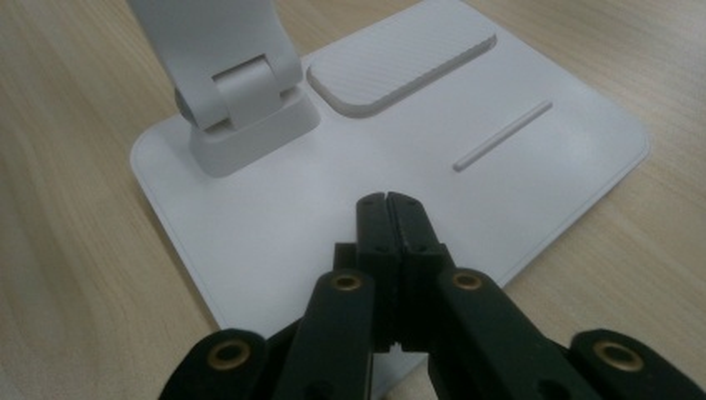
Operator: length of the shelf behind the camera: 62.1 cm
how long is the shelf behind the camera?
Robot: 62.1 cm
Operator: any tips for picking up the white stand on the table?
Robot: grip the flat base by its edge and keep it level, since the upright part looks hinged and could swing.
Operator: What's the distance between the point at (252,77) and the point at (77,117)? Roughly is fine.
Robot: ~5 in.
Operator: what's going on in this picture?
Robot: a black gripper with its jaws closed is reaching over a white stand with a flat base and a hinged arm, sitting on a wood-grain surface.
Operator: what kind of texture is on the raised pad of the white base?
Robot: fine diagonal ridges
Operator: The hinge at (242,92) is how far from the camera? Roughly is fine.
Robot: ~4 in.
